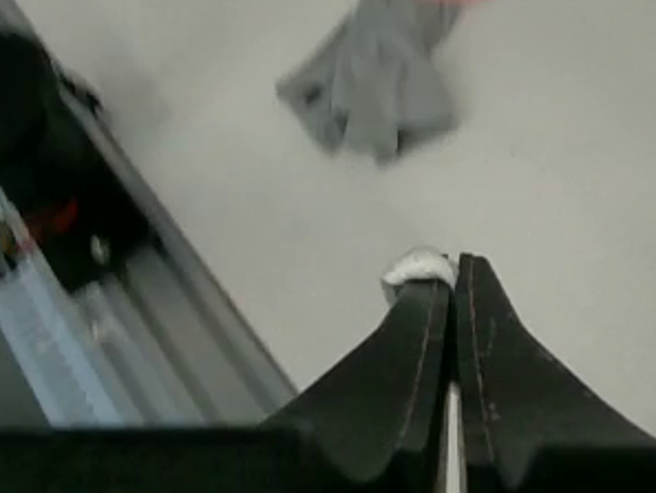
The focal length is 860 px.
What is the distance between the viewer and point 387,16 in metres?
0.588

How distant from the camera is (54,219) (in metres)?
0.633

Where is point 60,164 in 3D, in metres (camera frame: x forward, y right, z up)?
(0.613, -0.178, 0.057)

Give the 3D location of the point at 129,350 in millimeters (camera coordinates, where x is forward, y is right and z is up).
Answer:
(578, -123, -65)

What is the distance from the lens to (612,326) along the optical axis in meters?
0.481

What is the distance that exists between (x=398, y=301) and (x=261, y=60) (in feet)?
1.851

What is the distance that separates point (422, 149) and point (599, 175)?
12.1 centimetres

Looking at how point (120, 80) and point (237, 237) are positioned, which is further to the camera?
point (120, 80)

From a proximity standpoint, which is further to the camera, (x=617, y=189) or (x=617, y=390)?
(x=617, y=189)

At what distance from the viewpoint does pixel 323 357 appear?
0.533 meters

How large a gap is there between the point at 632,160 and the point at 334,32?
0.820 feet

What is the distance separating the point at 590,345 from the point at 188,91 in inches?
14.22

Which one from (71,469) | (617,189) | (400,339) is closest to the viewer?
(71,469)

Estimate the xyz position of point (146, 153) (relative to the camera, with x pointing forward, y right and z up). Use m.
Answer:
(0.654, -0.130, 0.069)

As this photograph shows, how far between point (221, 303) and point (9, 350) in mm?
149

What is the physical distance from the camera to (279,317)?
55.6cm

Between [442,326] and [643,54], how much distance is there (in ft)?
1.667

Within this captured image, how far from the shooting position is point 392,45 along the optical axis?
0.579 m

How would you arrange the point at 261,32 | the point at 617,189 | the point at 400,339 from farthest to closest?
the point at 261,32 > the point at 617,189 > the point at 400,339

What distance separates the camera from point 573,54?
57.3 centimetres

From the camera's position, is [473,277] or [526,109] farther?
[526,109]

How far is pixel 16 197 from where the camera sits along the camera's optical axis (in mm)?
626

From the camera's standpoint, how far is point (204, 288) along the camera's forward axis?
1.910ft
